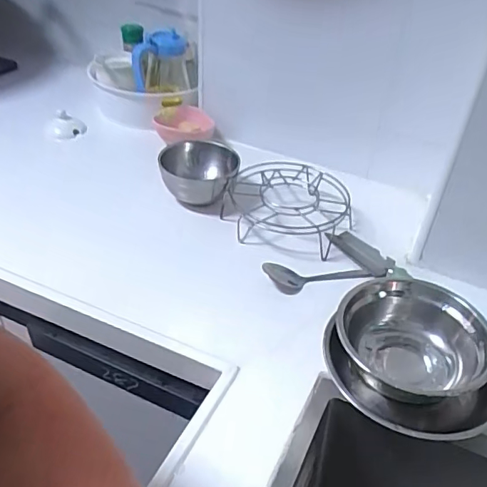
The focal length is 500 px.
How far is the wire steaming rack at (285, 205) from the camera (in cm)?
69.8
